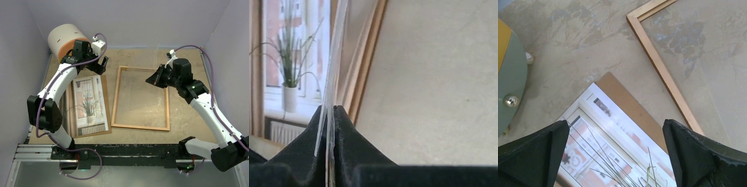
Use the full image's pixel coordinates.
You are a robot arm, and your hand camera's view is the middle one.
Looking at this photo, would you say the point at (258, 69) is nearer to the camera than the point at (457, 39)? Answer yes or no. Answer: No.
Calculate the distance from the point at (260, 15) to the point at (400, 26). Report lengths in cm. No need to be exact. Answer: A string stretched from the point at (260, 15) to the point at (400, 26) would measure 32 centimeters.
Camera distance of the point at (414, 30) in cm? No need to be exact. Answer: The image puts the point at (414, 30) at a depth of 40 centimeters.
